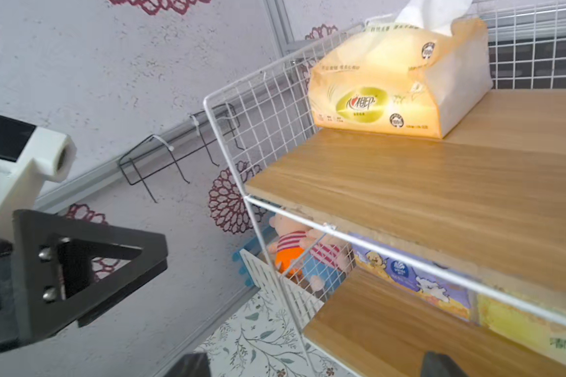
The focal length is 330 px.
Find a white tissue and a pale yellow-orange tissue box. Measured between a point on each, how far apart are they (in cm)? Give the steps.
White tissue: at (440, 1), depth ≈ 25.5 cm
Pale yellow-orange tissue box: at (401, 81), depth ≈ 24.0 cm
Offset in the image plane ≈ 7.1 cm
Depth offset = 25.5 - 24.0 = 1.5 cm
Straight-line distance = √(offset in the image plane² + depth offset²) = √(7.1² + 1.5²) = 7.3 cm
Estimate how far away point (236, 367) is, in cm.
62.5
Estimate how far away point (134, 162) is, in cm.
60.6
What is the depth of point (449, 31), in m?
0.241
